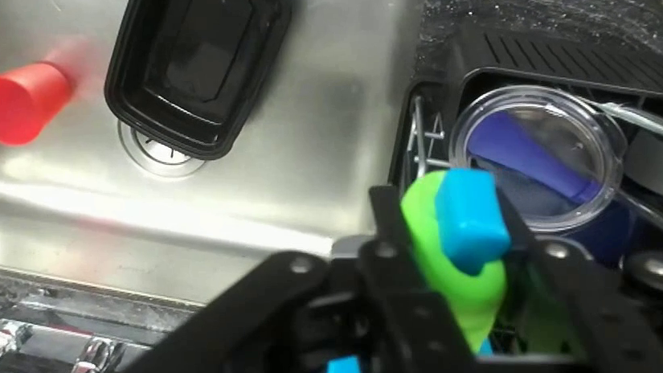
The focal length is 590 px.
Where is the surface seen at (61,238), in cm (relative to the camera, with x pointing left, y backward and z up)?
(33.3, -73.4, -6.3)

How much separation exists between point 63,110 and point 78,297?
0.228 metres

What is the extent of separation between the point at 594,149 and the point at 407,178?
132mm

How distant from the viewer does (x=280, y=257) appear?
12.2cm

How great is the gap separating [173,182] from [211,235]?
0.083 meters

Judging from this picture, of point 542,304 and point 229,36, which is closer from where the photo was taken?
point 542,304

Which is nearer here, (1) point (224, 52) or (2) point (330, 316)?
(2) point (330, 316)

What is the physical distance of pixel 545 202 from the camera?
31.2 cm

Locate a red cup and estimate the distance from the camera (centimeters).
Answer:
(22, 103), 62.2 centimeters

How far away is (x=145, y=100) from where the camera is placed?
669 mm

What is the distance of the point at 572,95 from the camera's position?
12.80 inches

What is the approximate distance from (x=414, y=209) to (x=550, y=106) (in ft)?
0.701

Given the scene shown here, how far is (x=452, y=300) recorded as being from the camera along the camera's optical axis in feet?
0.445

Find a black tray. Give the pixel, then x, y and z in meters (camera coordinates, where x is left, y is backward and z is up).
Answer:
(198, 43), at (0.148, -0.649, 0.159)

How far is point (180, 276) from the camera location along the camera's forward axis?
0.699m

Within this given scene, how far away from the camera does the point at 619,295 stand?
10.5 cm

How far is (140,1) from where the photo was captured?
58.7 centimetres

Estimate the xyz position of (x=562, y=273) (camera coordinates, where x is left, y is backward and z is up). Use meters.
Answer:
(-0.047, -0.120, -0.018)

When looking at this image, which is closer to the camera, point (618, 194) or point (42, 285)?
point (618, 194)
